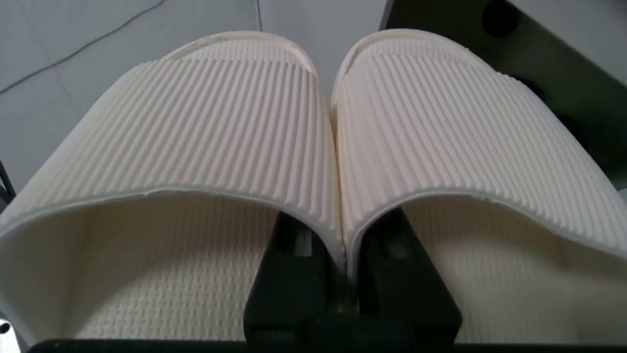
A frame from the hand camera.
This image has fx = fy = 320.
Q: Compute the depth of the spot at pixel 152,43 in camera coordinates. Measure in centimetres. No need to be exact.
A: 112
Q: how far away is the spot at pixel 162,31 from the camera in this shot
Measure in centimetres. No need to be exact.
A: 114
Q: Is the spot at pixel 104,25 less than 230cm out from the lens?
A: Yes.
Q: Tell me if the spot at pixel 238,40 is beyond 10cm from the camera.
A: Yes.
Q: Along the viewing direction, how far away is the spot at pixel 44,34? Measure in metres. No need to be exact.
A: 1.17
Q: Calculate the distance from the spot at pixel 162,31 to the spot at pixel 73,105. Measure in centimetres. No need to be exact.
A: 39
